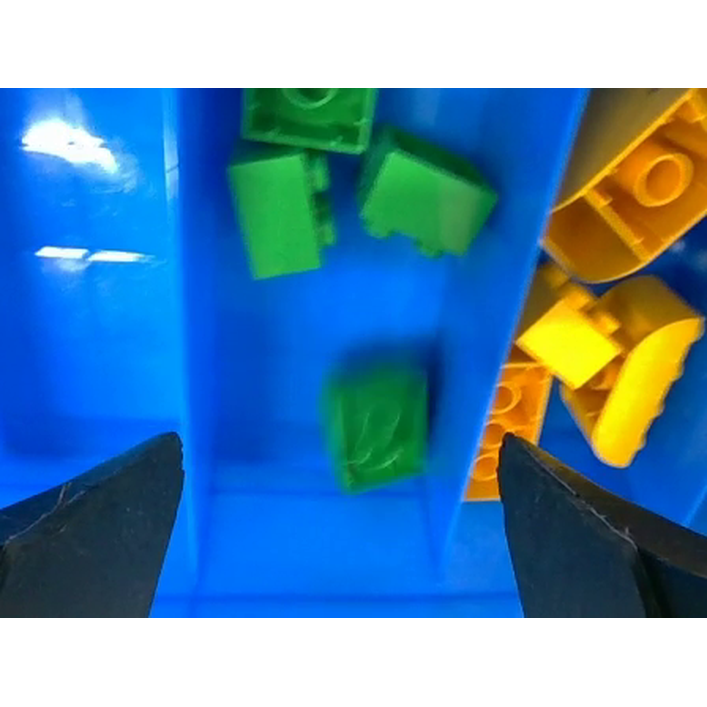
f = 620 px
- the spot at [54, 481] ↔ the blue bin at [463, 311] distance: 0.165 metres
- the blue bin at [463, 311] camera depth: 0.196 metres
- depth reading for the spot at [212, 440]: 0.222 metres
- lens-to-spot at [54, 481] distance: 0.233 metres
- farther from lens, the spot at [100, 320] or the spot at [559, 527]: The spot at [100, 320]
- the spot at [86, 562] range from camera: 0.099 metres
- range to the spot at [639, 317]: 0.202 metres
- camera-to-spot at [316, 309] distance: 0.216 metres
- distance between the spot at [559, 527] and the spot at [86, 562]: 0.077 metres
